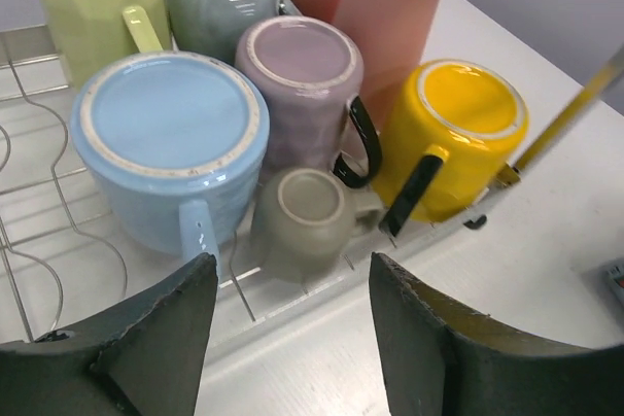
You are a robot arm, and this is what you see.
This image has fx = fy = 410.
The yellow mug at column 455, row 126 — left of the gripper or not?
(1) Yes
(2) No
(2)
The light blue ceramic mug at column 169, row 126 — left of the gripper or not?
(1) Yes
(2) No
(1)
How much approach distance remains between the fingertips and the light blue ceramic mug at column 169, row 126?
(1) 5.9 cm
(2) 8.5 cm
(2)
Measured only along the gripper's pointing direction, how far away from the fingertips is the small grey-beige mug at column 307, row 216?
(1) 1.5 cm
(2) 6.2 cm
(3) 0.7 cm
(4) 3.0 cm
(2)
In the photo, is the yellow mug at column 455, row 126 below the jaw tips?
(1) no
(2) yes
(1)
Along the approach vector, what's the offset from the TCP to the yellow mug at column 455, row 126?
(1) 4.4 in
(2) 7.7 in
(1)
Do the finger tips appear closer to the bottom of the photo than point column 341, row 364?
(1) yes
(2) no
(2)
